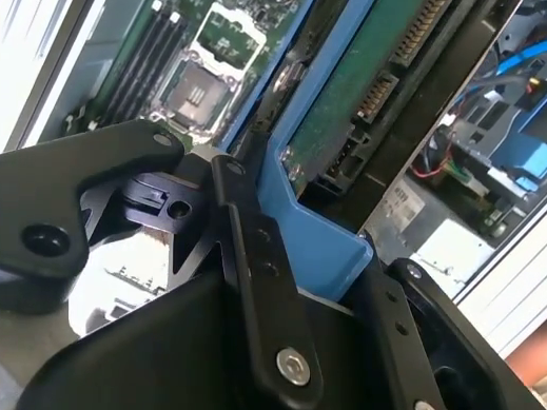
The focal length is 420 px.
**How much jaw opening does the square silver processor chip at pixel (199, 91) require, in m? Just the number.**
0.049

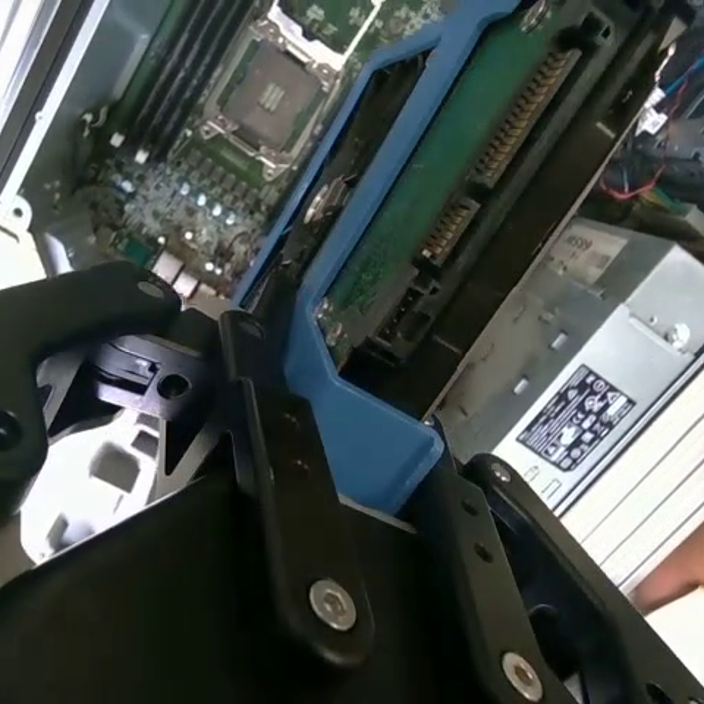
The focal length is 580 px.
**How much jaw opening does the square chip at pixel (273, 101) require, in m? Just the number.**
0.060

